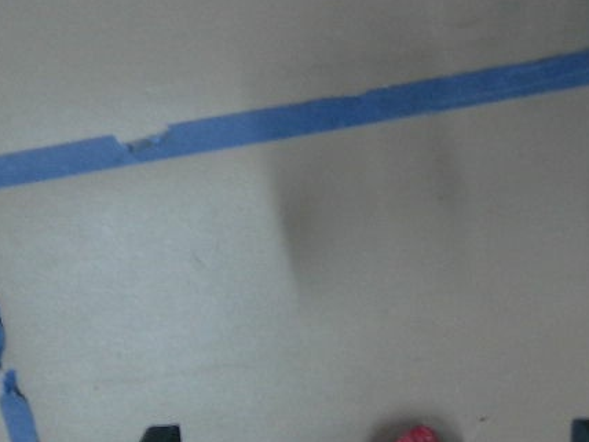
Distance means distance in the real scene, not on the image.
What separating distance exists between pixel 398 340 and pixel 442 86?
0.266 ft

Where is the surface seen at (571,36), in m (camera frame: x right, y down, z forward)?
(0.079, -0.052, 0.177)

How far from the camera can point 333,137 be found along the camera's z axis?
0.187 m

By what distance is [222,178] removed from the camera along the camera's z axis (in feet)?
0.631

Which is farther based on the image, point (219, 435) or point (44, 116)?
point (219, 435)

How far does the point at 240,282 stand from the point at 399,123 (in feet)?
0.228

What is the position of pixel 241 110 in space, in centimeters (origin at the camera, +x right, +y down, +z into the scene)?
(-1.5, -3.2, 18.7)

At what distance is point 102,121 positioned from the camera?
189mm

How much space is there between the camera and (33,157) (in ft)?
0.633

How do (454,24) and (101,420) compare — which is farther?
(101,420)

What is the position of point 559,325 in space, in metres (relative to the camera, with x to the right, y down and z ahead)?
(0.084, 0.033, 0.200)

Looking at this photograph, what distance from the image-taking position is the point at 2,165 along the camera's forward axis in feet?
0.637

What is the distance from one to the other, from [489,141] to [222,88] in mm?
80

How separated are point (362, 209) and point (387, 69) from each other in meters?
0.042

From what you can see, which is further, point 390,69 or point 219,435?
point 219,435

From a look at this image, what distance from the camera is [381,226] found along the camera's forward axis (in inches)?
7.64

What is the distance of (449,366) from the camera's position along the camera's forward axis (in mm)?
206

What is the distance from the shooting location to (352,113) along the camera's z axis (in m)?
0.185

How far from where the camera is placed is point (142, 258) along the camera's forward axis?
0.656 feet

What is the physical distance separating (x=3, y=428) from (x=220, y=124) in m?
0.126

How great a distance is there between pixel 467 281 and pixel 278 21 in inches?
3.82
